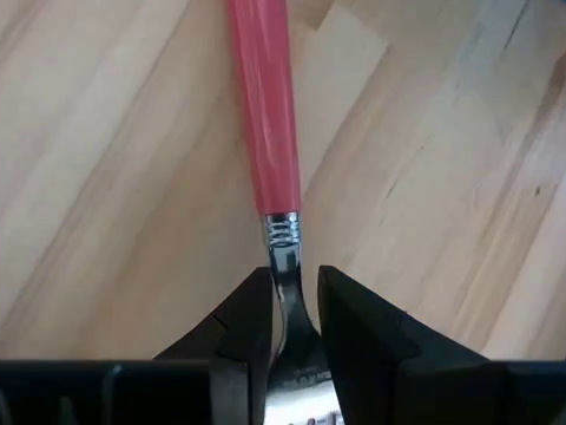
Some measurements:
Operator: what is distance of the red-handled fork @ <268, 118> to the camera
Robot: approx. 10.6cm
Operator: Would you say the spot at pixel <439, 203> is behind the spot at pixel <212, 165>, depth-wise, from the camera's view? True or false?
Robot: true
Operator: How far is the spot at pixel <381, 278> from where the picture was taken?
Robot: approx. 13.2cm
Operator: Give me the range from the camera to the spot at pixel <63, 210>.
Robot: approx. 10.0cm
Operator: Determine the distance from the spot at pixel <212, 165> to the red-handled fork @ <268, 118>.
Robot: approx. 2.1cm
